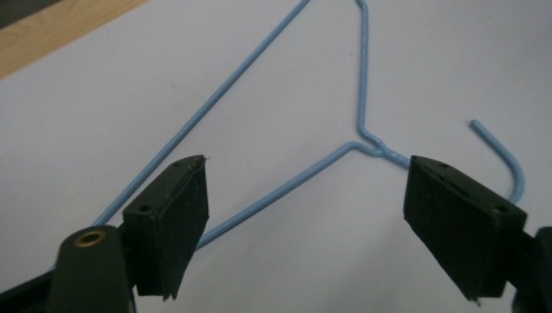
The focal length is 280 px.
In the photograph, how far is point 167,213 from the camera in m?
0.07

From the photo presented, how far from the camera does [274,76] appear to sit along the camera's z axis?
0.21 m

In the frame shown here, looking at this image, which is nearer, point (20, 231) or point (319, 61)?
point (20, 231)

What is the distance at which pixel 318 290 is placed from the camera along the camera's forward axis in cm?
14.8

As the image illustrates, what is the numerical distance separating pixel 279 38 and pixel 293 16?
0.096 ft

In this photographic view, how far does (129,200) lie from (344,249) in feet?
0.43

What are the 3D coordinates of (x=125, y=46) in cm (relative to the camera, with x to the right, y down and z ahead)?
(-12.3, -9.0, 22.9)

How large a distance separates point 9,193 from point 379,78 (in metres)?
0.26

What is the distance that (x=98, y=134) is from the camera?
19.3 cm

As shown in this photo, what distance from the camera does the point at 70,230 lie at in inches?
6.46

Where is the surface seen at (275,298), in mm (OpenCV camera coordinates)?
(0, 74, 147)

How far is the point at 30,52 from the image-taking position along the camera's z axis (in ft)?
0.82

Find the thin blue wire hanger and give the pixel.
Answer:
[287,189]

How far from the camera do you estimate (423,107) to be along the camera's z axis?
0.647 ft

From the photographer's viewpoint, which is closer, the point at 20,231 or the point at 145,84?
the point at 20,231

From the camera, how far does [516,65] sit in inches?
8.35

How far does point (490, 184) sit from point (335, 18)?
17.0 cm

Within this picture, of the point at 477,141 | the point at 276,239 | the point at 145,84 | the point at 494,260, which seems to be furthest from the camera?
the point at 145,84
